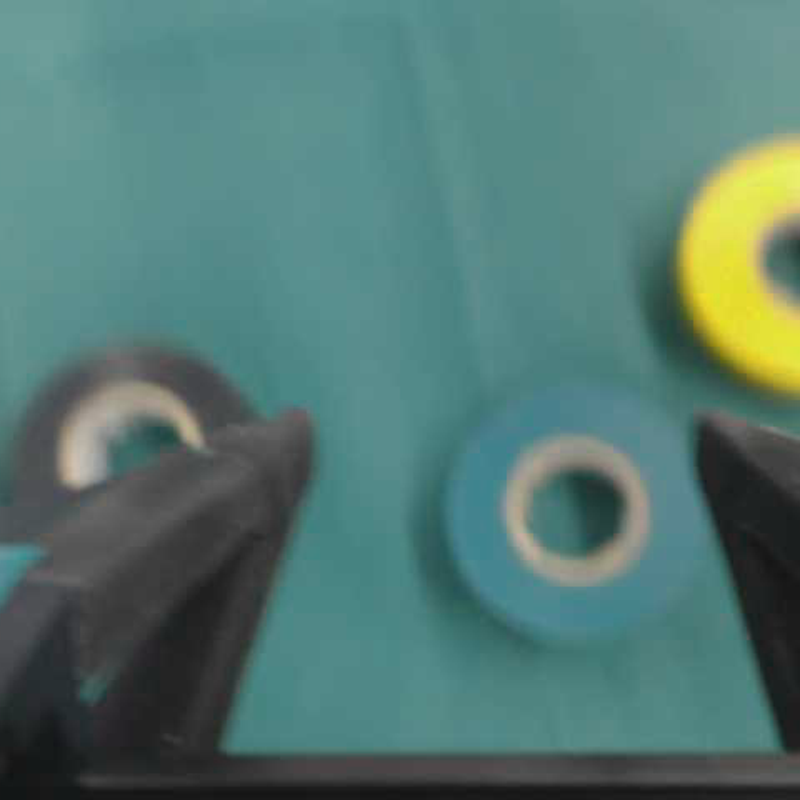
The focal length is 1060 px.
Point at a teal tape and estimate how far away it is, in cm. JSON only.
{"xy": [594, 425], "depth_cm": 29.9}
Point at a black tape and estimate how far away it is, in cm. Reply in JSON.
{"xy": [200, 387], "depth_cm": 29.8}
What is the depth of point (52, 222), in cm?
32.7
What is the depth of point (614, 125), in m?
0.337
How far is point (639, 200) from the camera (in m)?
0.331
